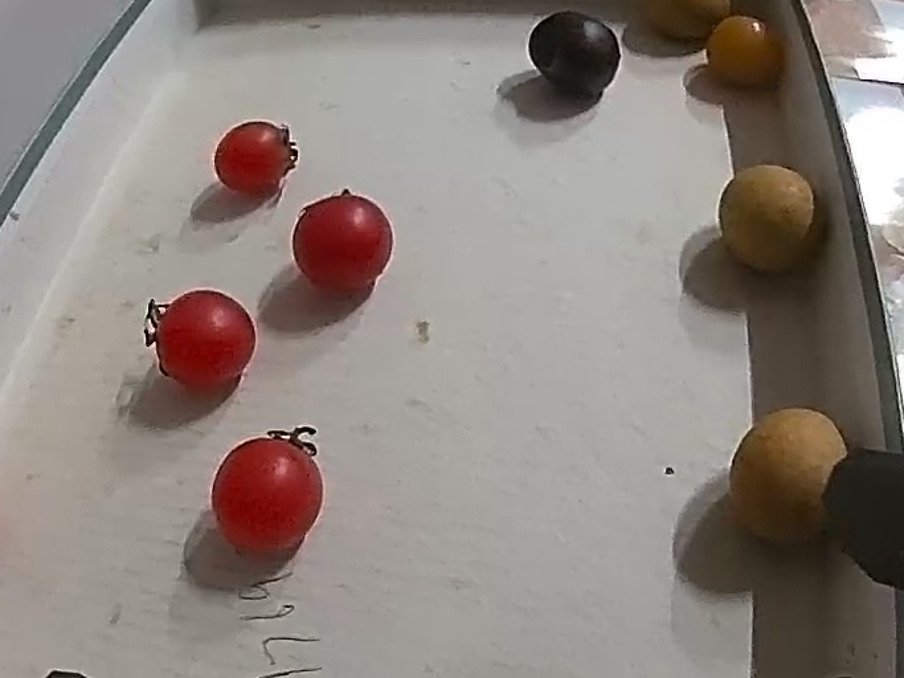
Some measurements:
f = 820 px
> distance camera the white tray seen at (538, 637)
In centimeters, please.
around 15.2 cm
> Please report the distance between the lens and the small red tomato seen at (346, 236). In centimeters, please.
around 17.9 cm
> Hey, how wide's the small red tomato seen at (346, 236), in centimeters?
around 2.3 cm
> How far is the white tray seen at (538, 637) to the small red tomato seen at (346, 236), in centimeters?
around 9.7 cm
